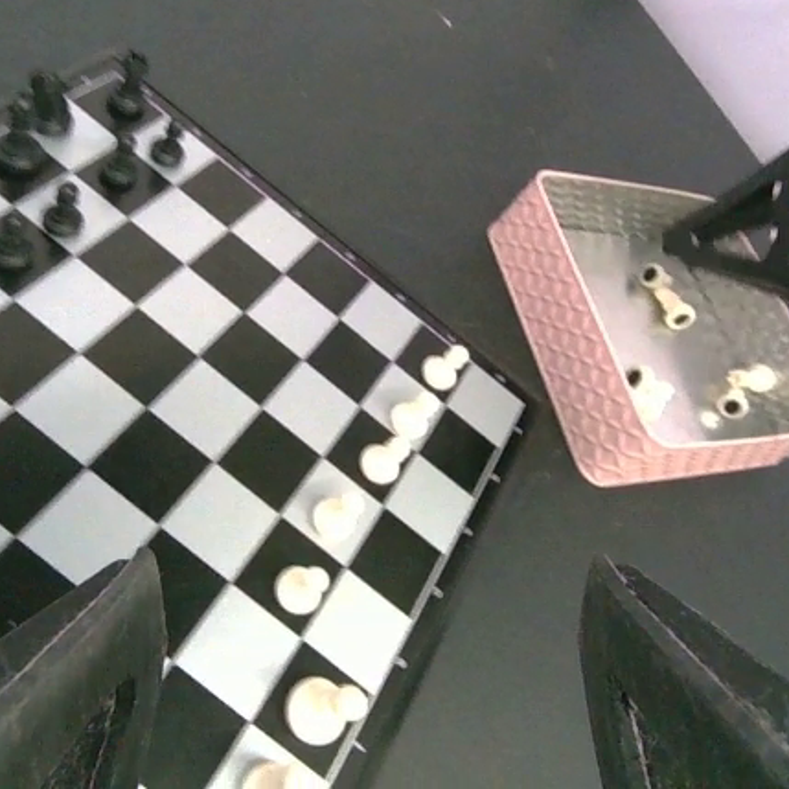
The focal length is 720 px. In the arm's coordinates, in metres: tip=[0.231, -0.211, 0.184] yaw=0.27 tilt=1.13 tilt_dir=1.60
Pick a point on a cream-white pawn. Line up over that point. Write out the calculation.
Cream-white pawn: pixel (320, 707)
Going straight down, the gripper lands at: (136, 740)
Gap right in the picture ≈ 0.054 m
Gap up in the picture ≈ 0.013 m
Picture right, in the arm's axes = (cos(yaw), sin(yaw)) = (cos(0.27), sin(0.27)) = (0.964, 0.267)
Picture up, in the arm's axes = (-sin(yaw), cos(yaw)) = (-0.267, 0.964)
Move = gap right · picture right + gap up · picture up = 0.054 · (0.964, 0.267) + 0.013 · (-0.267, 0.964) = (0.049, 0.027) m
Target = tip + move = (0.231, -0.211) + (0.049, 0.027) = (0.280, -0.184) m
Distance to move = √(0.049² + 0.027²) = 0.056 m
Lined up before moving (within 0.02 m)? 0.056 ≥ 0.02, so no
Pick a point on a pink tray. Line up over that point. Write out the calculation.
Pink tray: pixel (582, 315)
Going straight down, the gripper lands at: (136, 740)
Gap right in the picture ≈ 0.175 m
Gap up in the picture ≈ 0.198 m
Picture right, in the arm's axes = (cos(yaw), sin(yaw)) = (cos(0.27), sin(0.27)) = (0.964, 0.267)
Picture up, in the arm's axes = (-sin(yaw), cos(yaw)) = (-0.267, 0.964)
Move = gap right · picture right + gap up · picture up = 0.175 · (0.964, 0.267) + 0.198 · (-0.267, 0.964) = (0.116, 0.238) m
Target = tip + move = (0.231, -0.211) + (0.116, 0.238) = (0.347, 0.027) m
Distance to move = √(0.116² + 0.238²) = 0.265 m
Lined up before moving (within 0.02 m)? 0.265 ≥ 0.02, so no
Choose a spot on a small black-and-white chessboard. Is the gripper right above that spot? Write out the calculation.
Small black-and-white chessboard: pixel (194, 365)
Going straight down, the gripper lands at: (136, 740)
Gap right in the picture ≈ -0.004 m
Gap up in the picture ≈ 0.133 m
Picture right, in the arm's axes = (cos(yaw), sin(yaw)) = (cos(0.27), sin(0.27)) = (0.964, 0.267)
Picture up, in the arm's axes = (-sin(yaw), cos(yaw)) = (-0.267, 0.964)
Move = gap right · picture right + gap up · picture up = -0.004 · (0.964, 0.267) + 0.133 · (-0.267, 0.964) = (-0.039, 0.127) m
Target = tip + move = (0.231, -0.211) + (-0.039, 0.127) = (0.192, -0.084) m
Distance to move = √((-0.039)² + 0.127²) = 0.133 m
Lined up (within 0.02 m)? 0.133 ≥ 0.02, so no
